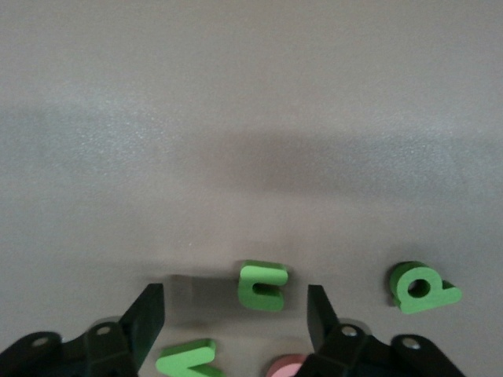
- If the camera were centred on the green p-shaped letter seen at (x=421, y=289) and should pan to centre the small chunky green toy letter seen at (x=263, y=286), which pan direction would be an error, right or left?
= right
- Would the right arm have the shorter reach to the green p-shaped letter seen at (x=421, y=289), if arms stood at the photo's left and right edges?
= yes
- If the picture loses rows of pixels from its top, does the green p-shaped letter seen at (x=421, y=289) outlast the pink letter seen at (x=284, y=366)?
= no
